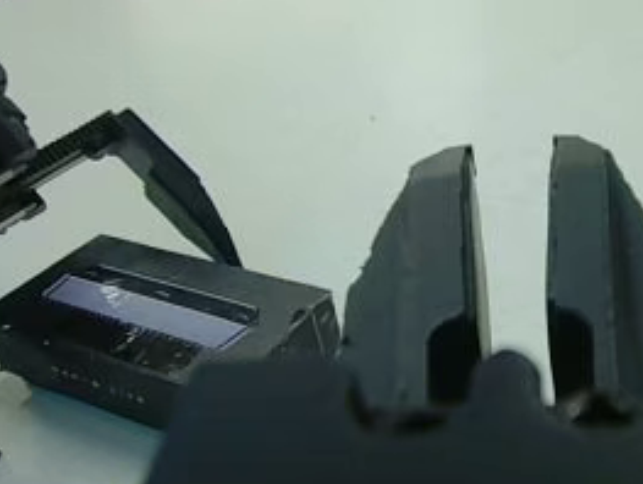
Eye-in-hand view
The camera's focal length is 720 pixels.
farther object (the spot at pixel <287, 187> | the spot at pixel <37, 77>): The spot at pixel <37, 77>
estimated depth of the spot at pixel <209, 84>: 57.8 cm
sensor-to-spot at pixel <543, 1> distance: 62.5 cm
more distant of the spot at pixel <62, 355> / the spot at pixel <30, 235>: The spot at pixel <30, 235>
